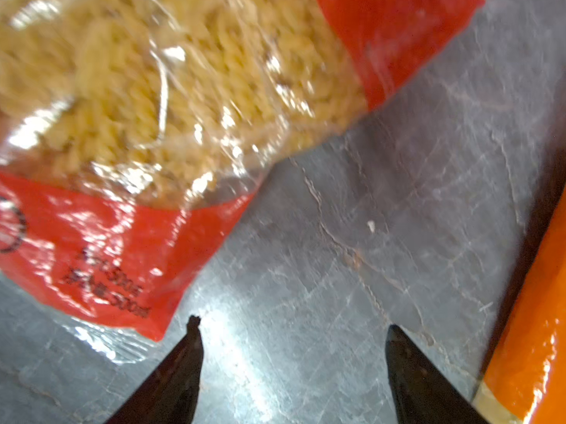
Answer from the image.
Input: Gust hitting the red bag seen at <108, 258> on its outward-facing side: would it move right or left in the photo?
Output: Right.
Input: After a pan to centre the red bag seen at <108, 258> that goes twice as far as needed, on which side of centre does the red bag seen at <108, 258> end up, right or left?
Output: Right.
